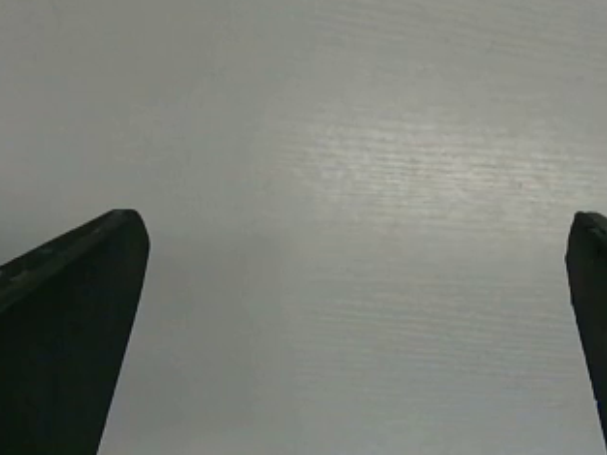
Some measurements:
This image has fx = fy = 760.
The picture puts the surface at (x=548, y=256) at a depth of 35.1 centimeters.
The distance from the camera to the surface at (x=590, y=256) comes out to 13.2 centimeters.
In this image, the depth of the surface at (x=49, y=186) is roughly 31.9 centimeters.
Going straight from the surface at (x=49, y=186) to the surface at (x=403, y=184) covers 15.0 centimeters.
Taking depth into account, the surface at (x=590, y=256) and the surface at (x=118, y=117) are 23.4 centimeters apart.
